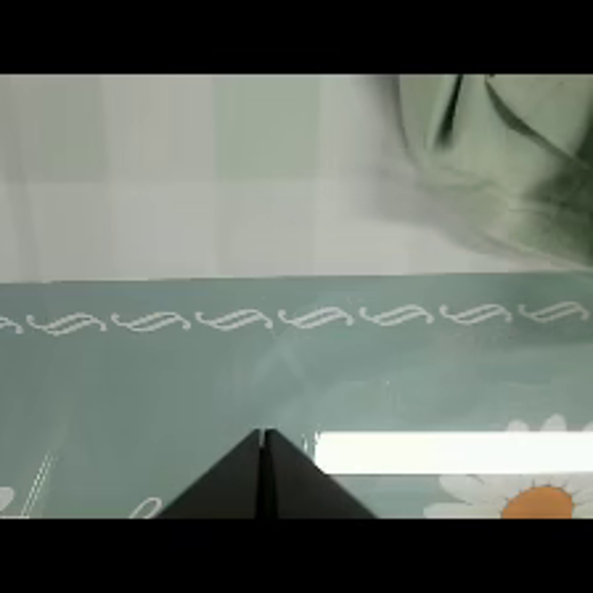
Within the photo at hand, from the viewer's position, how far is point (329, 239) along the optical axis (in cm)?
27.6

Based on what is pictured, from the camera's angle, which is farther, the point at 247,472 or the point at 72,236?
the point at 72,236

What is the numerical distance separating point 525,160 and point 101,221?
0.189 metres

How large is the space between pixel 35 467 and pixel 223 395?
0.106 metres

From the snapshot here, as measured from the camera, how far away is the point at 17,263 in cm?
27.1

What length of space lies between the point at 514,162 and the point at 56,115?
7.77 inches

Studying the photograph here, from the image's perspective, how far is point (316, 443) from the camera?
1.060 ft

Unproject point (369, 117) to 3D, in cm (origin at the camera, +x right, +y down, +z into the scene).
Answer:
(4.7, -8.9, 25.5)

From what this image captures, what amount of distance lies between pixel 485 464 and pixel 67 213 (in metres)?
0.255

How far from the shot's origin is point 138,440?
1.033 feet

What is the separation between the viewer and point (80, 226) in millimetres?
265

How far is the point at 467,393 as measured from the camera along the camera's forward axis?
31.9 centimetres

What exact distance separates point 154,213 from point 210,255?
3.1 centimetres

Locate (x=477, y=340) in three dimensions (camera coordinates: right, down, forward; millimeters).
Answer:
(111, 5, 307)

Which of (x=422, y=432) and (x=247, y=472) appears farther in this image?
(x=422, y=432)

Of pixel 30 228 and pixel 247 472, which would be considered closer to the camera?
pixel 247 472

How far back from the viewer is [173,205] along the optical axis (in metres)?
0.265

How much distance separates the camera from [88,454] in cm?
31.6

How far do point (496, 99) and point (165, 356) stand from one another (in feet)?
0.615

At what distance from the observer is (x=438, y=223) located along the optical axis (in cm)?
27.7

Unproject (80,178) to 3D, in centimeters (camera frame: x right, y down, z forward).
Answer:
(-7.5, -6.4, 25.8)
